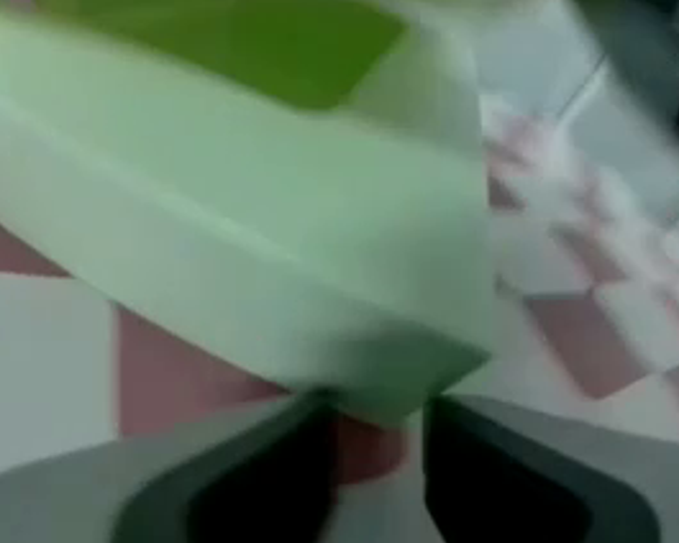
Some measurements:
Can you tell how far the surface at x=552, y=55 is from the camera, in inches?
It's roughly 19.3 in from the lens.
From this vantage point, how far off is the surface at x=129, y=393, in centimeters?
Close to 11.0 cm.
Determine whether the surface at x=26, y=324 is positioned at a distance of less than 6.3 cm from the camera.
Nope.
